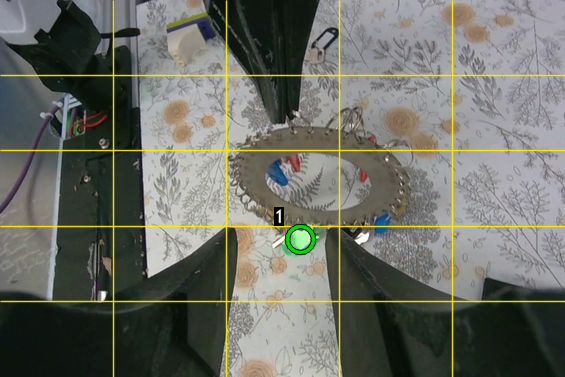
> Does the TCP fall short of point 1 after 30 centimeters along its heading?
nope
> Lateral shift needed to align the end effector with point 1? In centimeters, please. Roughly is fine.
2 centimeters right, roughly.
